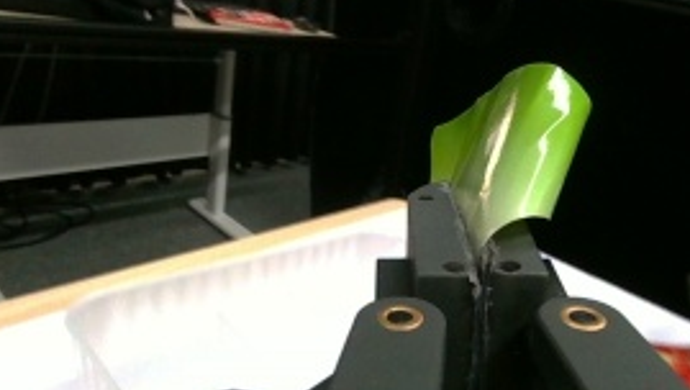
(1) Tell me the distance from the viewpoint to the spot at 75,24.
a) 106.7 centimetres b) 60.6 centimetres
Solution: a
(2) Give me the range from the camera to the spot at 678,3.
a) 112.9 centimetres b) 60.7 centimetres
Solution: a
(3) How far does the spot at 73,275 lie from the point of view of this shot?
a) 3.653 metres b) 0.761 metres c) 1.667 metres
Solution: c
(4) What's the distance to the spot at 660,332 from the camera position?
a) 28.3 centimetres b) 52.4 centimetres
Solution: b
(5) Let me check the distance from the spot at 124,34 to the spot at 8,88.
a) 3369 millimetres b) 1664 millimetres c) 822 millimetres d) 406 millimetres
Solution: c
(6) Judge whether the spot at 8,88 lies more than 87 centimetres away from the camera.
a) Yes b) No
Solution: a
